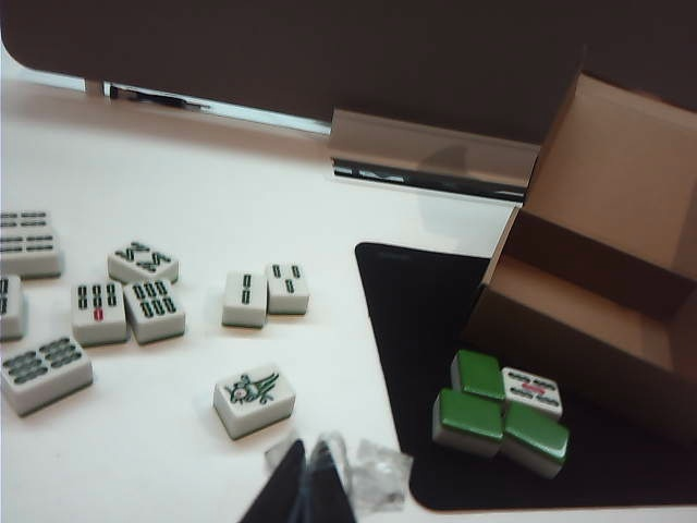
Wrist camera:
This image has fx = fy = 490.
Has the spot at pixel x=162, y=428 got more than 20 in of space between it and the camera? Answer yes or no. no
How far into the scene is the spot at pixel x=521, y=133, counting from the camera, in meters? 0.779 m
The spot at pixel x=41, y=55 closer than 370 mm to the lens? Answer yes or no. no
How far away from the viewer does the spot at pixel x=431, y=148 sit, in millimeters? 754 mm
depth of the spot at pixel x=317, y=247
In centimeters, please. 50.8 cm
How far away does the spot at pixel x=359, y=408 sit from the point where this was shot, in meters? 0.355 m
